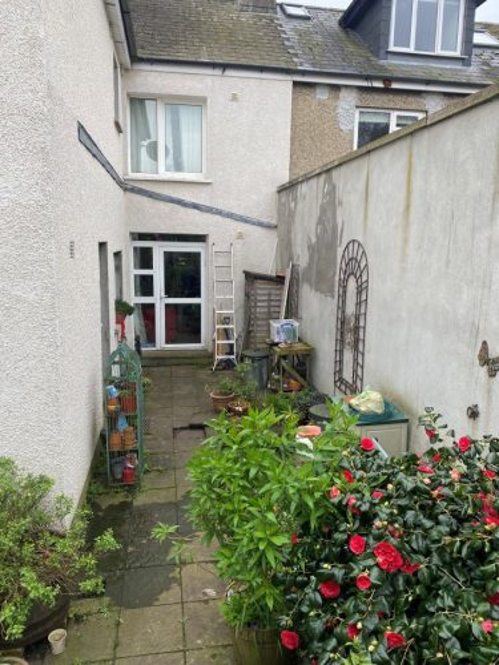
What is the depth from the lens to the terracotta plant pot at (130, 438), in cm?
534.4
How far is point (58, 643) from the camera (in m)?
3.195
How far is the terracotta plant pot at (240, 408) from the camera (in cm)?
709.2
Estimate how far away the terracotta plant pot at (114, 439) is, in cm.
525.4
